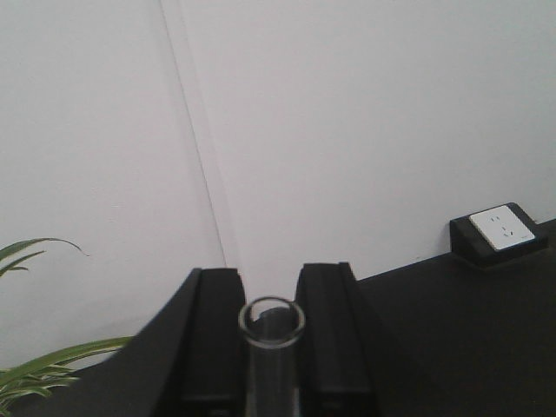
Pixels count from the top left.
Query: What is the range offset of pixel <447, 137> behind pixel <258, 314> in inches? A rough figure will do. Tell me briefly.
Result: Along the optical axis, pixel <447, 137> is offset behind pixel <258, 314> by 28 inches.
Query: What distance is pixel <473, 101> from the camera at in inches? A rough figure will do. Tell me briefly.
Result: From the lens, pixel <473, 101> is about 32 inches away.
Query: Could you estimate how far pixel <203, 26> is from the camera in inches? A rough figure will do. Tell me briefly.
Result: Looking through the camera, pixel <203, 26> is about 26 inches away.
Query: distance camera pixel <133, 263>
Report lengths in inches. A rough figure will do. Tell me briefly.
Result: The z-distance from the camera to pixel <133, 263> is 28 inches.
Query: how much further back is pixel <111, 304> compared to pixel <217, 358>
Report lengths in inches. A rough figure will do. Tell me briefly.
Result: How much farther pixel <111, 304> is than pixel <217, 358> from the camera: 25 inches.
